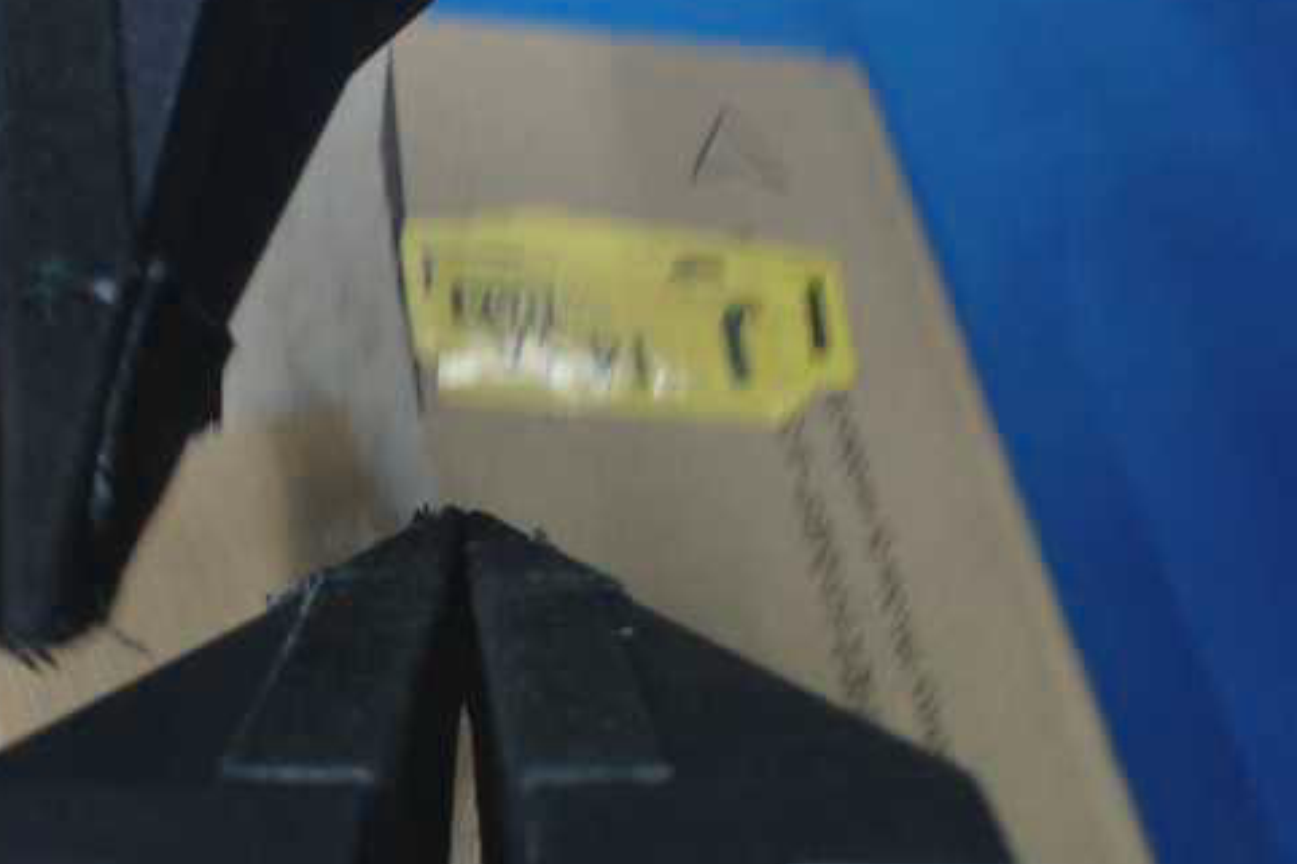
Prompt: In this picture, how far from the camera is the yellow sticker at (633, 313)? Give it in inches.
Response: Looks like 9.1 in.

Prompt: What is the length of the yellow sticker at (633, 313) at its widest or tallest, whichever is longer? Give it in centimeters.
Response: Probably 6.0 cm.

